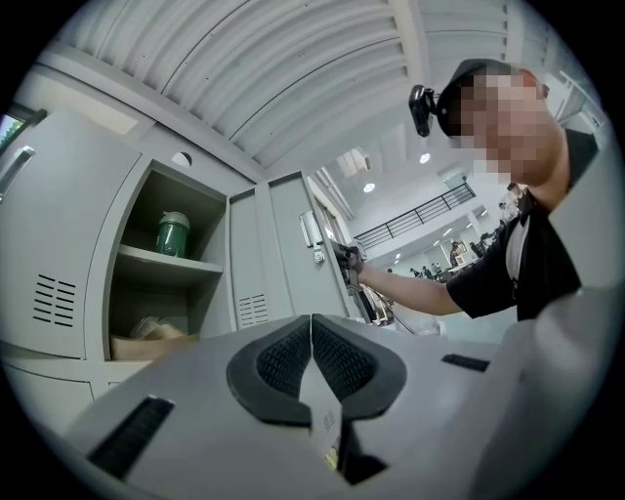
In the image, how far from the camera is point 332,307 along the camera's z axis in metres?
0.271

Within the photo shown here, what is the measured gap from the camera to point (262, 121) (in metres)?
1.026

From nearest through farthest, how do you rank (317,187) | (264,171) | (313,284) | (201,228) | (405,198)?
(313,284) < (201,228) < (264,171) < (317,187) < (405,198)

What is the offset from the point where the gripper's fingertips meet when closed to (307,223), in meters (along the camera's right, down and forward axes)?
(-0.020, -0.110, 0.236)

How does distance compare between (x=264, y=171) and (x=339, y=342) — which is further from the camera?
(x=264, y=171)

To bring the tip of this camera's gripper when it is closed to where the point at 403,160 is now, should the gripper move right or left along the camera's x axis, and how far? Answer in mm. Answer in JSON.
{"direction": "right", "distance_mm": 3332}

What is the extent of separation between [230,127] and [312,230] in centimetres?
139.0

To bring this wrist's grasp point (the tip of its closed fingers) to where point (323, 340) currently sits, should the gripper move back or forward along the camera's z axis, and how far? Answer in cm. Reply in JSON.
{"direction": "back", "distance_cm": 2.0}

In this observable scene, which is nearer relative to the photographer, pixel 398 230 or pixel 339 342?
pixel 339 342

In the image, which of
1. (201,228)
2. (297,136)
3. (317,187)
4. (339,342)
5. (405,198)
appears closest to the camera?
(339,342)

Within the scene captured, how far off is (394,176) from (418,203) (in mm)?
1572

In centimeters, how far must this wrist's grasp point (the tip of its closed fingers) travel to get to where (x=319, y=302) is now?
18.0

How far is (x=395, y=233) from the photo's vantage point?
5852mm

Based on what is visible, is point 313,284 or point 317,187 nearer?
point 313,284

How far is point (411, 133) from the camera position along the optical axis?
11.108 feet

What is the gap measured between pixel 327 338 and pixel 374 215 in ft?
22.069

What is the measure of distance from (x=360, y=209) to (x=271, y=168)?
219.24 inches

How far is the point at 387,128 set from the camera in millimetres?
1066

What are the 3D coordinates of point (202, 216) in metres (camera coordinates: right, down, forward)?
(-0.393, -0.110, 0.454)

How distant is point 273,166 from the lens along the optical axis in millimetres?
1447

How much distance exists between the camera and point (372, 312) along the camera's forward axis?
2130 millimetres

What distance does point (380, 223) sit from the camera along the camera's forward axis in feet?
19.595

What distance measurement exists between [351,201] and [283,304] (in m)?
6.265

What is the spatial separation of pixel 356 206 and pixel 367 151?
256.6 centimetres

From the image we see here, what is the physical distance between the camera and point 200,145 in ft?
2.841

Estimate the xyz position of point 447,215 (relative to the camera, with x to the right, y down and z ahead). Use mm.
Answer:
(5745, -1339, 4867)

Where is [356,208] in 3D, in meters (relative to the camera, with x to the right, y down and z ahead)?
(1.993, -1.709, 6.276)
